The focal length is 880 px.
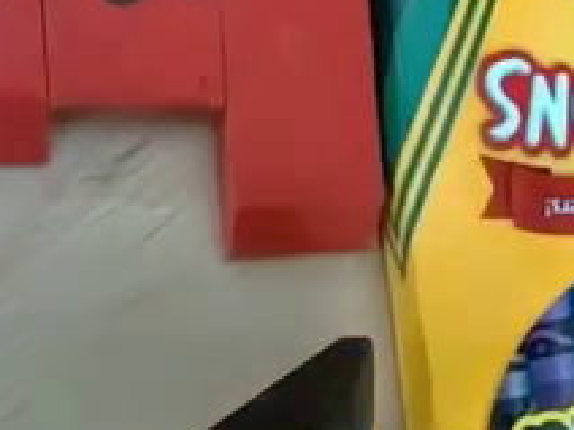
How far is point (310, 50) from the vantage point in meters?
0.11

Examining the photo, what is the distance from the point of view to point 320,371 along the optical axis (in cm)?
9.4

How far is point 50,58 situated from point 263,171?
0.088 ft

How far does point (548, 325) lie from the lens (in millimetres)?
112

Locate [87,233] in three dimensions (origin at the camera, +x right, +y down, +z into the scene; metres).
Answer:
(-0.023, 0.002, 0.108)

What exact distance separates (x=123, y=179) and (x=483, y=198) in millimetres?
44

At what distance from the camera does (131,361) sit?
108mm

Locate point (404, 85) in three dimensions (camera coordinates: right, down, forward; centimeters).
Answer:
(1.5, -1.6, 10.8)

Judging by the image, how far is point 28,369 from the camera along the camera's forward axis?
0.10 metres

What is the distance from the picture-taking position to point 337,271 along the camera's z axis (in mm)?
116

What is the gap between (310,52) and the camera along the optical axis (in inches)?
4.32

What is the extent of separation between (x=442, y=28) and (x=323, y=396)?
0.165ft

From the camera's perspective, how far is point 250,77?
0.11m

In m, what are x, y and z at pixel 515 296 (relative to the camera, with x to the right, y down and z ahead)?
(0.030, 0.011, 0.111)

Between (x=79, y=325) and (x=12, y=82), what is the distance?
0.093ft

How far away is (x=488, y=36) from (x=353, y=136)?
22mm

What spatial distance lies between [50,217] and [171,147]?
16mm

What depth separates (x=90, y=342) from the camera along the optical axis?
0.11 m
